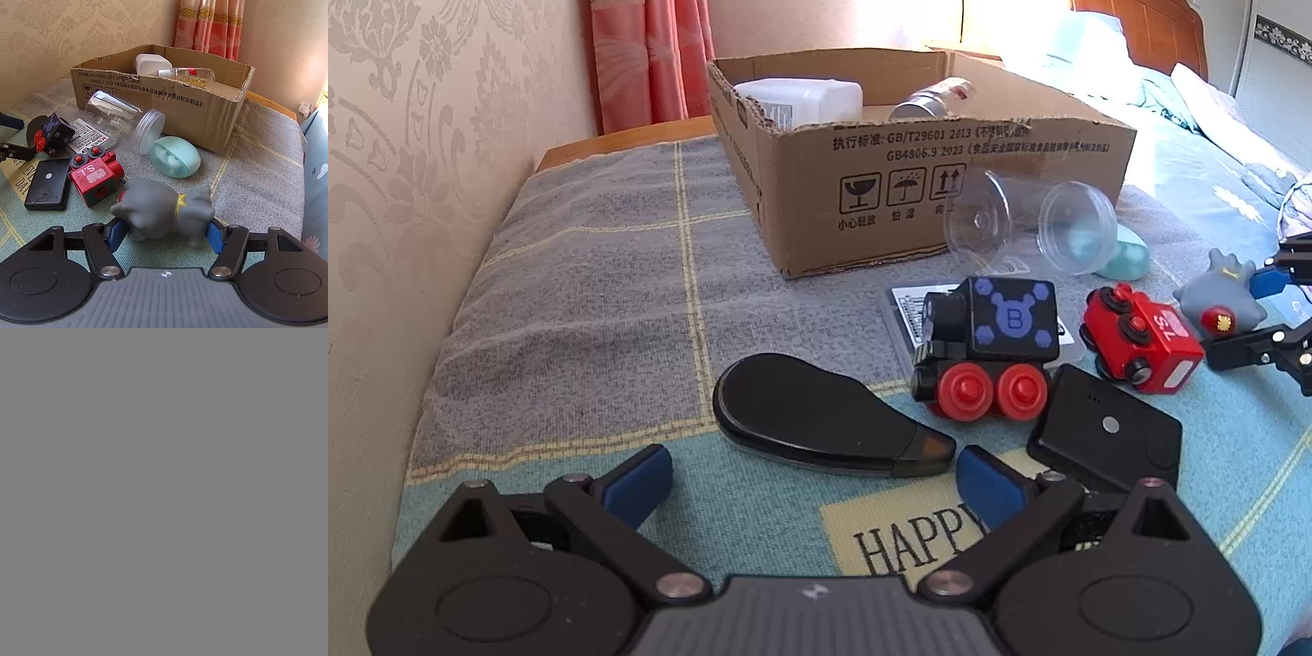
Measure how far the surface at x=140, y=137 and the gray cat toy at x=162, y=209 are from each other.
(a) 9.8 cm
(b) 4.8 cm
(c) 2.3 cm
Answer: a
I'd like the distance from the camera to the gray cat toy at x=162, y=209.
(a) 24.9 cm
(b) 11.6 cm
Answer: b
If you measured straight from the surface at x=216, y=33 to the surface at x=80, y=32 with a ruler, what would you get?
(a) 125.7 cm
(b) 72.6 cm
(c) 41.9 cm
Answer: b
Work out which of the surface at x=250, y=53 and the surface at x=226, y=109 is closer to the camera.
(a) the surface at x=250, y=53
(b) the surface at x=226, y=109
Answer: b
